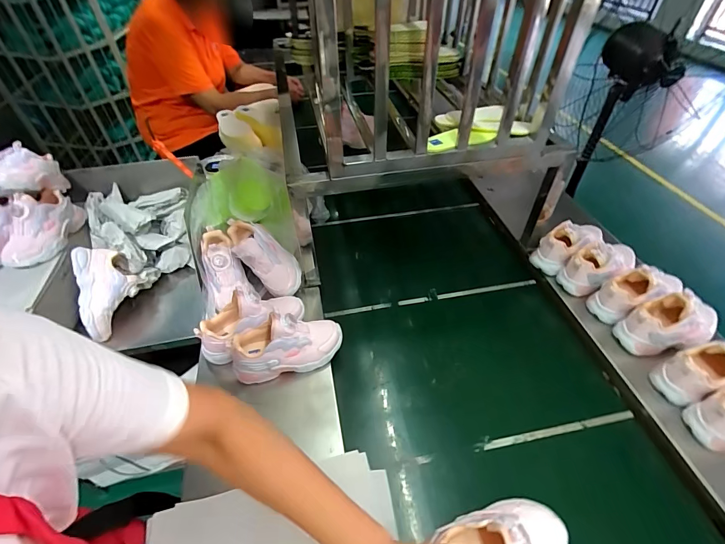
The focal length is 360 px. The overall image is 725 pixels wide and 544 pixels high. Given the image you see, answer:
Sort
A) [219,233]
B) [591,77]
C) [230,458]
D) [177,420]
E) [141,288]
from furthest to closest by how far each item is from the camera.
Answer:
[591,77], [141,288], [219,233], [230,458], [177,420]

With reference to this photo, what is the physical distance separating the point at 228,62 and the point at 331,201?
37.35 inches

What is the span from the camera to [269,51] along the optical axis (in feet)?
6.69

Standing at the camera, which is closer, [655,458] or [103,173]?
[655,458]

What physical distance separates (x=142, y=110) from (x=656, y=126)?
1900 mm

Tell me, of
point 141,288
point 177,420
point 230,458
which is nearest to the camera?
point 177,420

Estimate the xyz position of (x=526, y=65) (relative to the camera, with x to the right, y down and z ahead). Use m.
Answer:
(0.262, -0.331, 0.572)

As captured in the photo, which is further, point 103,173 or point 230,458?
point 103,173

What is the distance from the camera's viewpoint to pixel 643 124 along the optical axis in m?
1.20

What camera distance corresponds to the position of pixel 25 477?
0.23m

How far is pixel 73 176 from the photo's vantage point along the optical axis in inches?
34.56

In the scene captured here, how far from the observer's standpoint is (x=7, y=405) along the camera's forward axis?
0.678 ft

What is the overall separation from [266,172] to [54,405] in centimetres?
78.4

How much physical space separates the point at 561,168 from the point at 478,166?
0.17 meters

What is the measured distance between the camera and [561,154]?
667 mm

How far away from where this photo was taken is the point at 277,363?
605 millimetres

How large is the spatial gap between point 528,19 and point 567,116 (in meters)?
0.73

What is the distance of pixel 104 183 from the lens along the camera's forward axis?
90.8cm

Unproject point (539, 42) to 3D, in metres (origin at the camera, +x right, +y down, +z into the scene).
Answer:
(0.271, -0.352, 0.548)

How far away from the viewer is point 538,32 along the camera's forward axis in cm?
53.0

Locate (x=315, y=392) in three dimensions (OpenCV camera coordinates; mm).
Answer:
(-82, 208, 617)

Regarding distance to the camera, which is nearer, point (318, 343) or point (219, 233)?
point (318, 343)

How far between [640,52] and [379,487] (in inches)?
54.48
